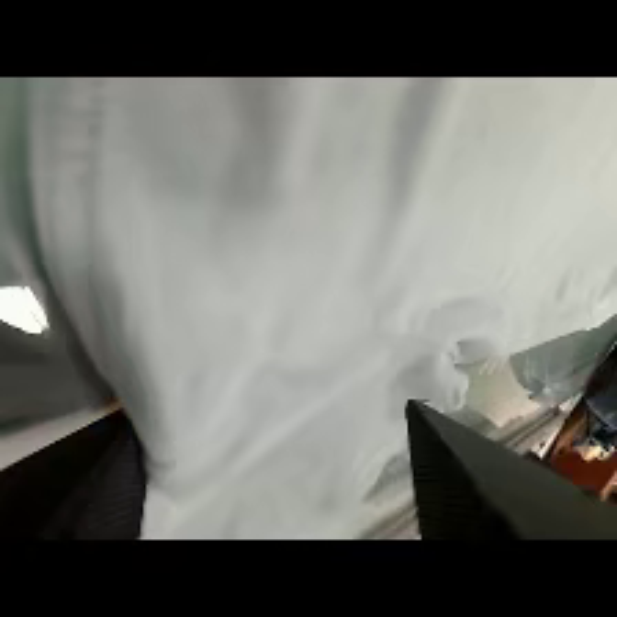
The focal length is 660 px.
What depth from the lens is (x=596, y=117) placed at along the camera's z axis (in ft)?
0.909

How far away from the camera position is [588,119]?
0.895ft
